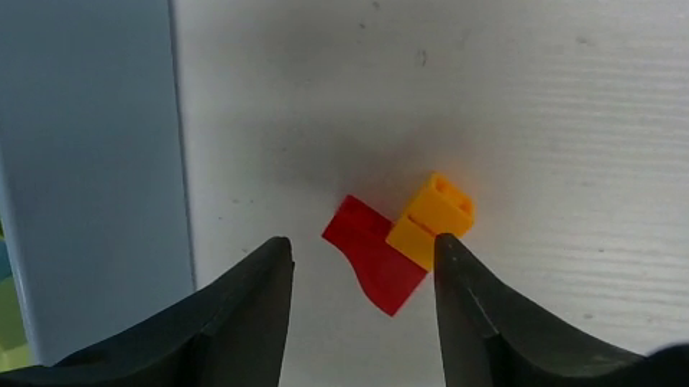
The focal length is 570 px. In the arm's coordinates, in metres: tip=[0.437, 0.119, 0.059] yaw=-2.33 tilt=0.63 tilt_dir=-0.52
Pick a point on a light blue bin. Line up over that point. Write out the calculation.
Light blue bin: at (49, 65)
Where the gripper would land: (375, 224)
Offset right in the image ≈ -0.060 m
Offset up in the image ≈ 0.050 m
Image right, in the arm's axes = (cos(yaw), sin(yaw)) = (cos(-2.33), sin(-2.33)) = (-0.688, -0.725)
Image up, in the arm's axes = (-sin(yaw), cos(yaw)) = (0.725, -0.688)
Move = offset right × image right + offset up × image up = -0.060 × (-0.688, -0.725) + 0.050 × (0.725, -0.688) = (0.078, 0.009) m
Target = tip + move = (0.437, 0.119) + (0.078, 0.009) = (0.515, 0.128) m
Distance to move = √(0.078² + 0.009²) = 0.079 m
Already lined up (within 0.02 m)? 0.079 ≥ 0.02, so no
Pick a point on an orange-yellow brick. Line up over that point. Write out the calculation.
Orange-yellow brick: at (439, 209)
Where the gripper would land: (375, 224)
Offset right in the image ≈ 0.019 m
Offset up in the image ≈ 0.007 m
Image right, in the arm's axes = (cos(yaw), sin(yaw)) = (cos(-2.33), sin(-2.33)) = (-0.688, -0.725)
Image up, in the arm's axes = (-sin(yaw), cos(yaw)) = (0.725, -0.688)
Move = offset right × image right + offset up × image up = 0.019 × (-0.688, -0.725) + 0.007 × (0.725, -0.688) = (-0.008, -0.019) m
Target = tip + move = (0.437, 0.119) + (-0.008, -0.019) = (0.429, 0.100) m
Distance to move = √((-0.008)² + (-0.019)²) = 0.021 m
Already lined up (within 0.02 m)? 0.021 ≥ 0.02, so no
